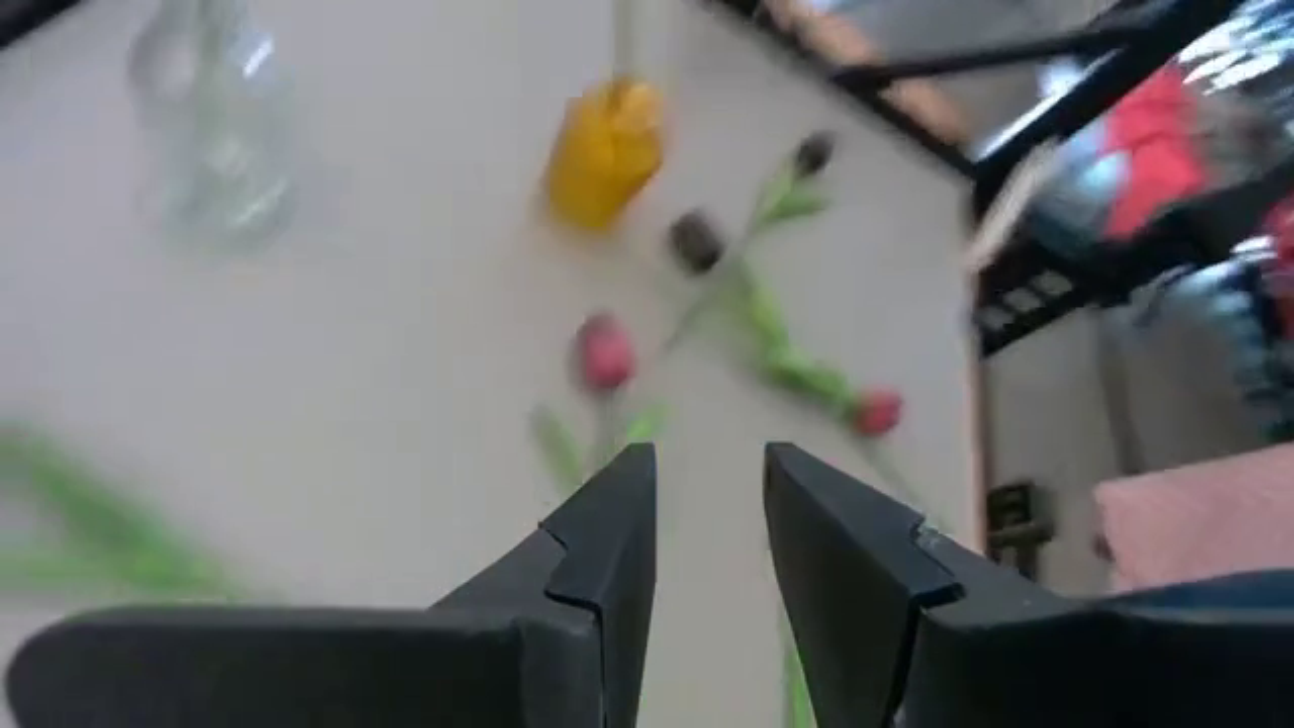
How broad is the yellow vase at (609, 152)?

Probably around 6.7cm.

